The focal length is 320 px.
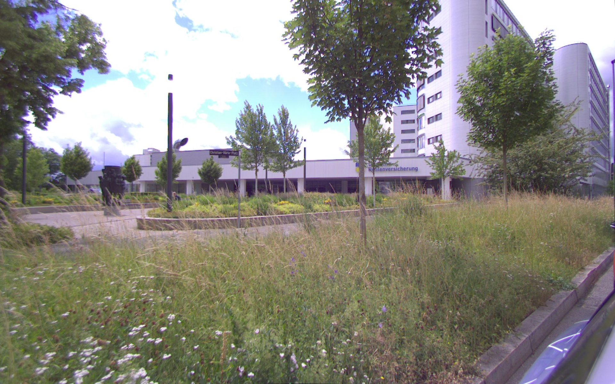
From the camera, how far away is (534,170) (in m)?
17.5

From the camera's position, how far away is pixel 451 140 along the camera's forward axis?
46.7m

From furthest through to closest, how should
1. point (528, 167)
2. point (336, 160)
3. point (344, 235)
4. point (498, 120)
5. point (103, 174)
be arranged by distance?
point (336, 160), point (103, 174), point (528, 167), point (498, 120), point (344, 235)

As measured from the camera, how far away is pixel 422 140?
180ft

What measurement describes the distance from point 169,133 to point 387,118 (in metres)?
10.5

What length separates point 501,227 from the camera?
684cm

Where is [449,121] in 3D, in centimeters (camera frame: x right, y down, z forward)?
(2176, -955, 4727)

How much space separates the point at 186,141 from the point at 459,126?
51438 mm

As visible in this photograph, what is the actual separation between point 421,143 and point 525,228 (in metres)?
50.9

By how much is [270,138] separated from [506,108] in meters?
13.1

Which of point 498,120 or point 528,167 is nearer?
point 498,120

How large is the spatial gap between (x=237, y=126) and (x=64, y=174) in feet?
68.6

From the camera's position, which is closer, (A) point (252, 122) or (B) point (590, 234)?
(B) point (590, 234)

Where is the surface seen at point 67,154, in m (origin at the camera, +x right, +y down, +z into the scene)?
(-22.83, -3.16, 30.77)

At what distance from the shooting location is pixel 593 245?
7.06m

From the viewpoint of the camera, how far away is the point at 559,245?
614 centimetres

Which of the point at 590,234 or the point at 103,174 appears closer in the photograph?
the point at 590,234

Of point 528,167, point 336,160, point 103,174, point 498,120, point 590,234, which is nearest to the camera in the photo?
point 590,234

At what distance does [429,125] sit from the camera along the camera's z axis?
52.3 metres

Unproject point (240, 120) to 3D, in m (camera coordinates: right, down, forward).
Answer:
(-4.07, -4.24, 20.54)

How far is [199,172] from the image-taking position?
1644 inches

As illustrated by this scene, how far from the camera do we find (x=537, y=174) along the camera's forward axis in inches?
679

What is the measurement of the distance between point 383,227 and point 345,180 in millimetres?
46026
